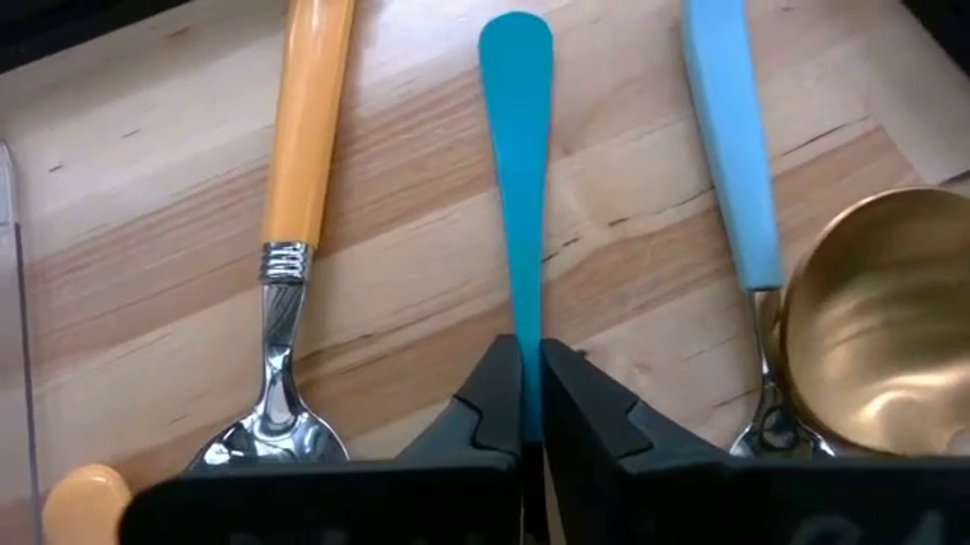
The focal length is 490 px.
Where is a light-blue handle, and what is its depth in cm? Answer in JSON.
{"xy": [716, 31], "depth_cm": 12.5}
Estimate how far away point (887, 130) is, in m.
0.120
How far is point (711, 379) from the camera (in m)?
0.109
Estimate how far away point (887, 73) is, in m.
0.124
